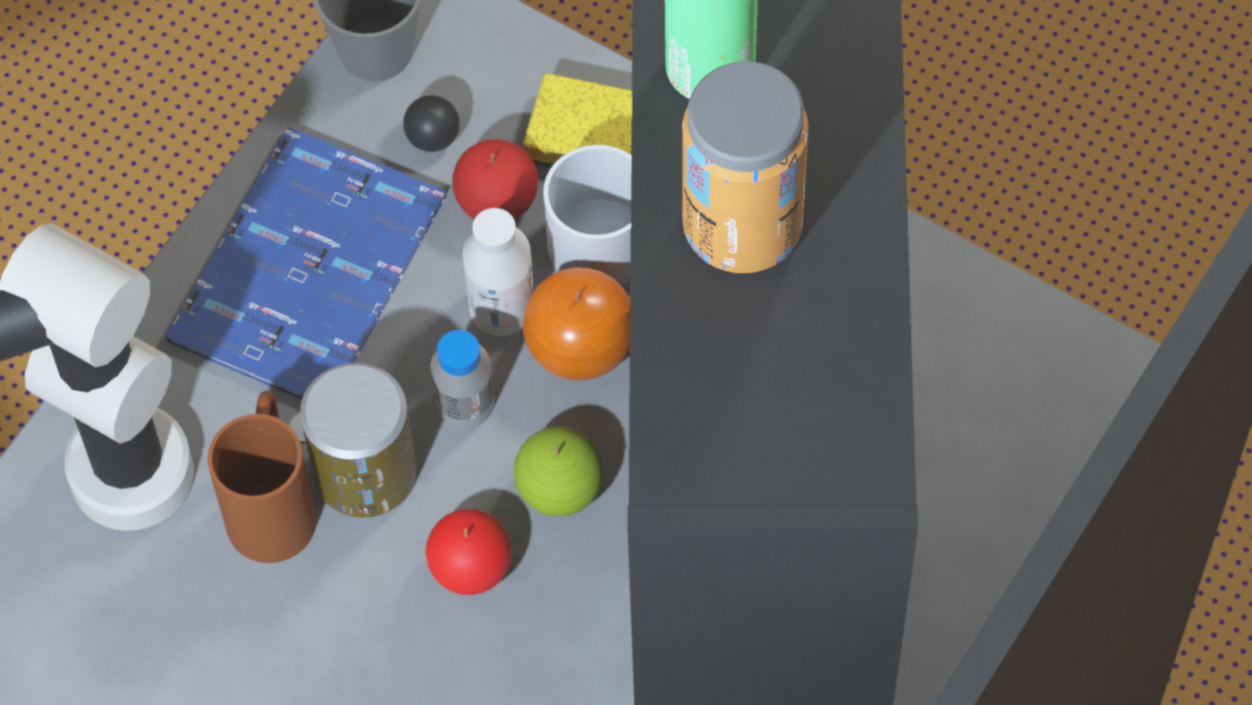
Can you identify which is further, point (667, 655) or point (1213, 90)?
point (1213, 90)

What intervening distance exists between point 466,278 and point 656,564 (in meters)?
0.583

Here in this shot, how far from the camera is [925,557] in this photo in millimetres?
2587

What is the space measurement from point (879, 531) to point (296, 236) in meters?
0.787

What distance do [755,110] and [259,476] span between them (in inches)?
28.57

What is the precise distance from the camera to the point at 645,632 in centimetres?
217.7

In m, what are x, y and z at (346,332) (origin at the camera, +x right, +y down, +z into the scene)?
(-0.205, -0.015, 2.662)

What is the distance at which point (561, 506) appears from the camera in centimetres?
256.8

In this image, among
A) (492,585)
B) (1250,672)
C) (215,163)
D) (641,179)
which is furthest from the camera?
(215,163)

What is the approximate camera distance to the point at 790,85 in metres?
2.008

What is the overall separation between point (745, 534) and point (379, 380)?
0.551 m

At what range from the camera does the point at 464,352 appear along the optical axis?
101.09 inches

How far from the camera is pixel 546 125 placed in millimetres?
2716

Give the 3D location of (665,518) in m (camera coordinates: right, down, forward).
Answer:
(0.022, 0.093, 2.039)

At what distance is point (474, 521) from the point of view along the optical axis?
8.352 feet

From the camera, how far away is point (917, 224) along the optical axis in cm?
270.6

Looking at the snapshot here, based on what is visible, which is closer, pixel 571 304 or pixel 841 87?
pixel 841 87

